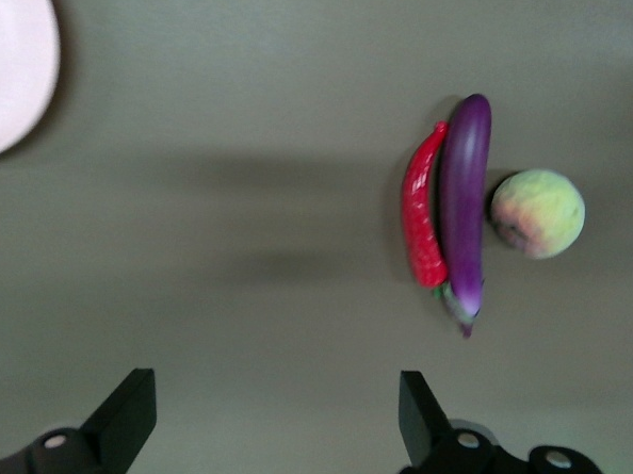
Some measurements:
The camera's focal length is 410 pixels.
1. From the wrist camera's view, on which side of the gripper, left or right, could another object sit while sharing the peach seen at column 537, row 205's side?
right
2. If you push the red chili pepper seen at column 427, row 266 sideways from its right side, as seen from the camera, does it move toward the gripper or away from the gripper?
toward the gripper
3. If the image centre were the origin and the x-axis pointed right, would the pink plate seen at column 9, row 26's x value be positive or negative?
negative
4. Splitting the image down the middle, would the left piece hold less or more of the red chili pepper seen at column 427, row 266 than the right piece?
less
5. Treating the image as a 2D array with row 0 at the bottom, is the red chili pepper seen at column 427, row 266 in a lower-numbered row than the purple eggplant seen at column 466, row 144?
yes
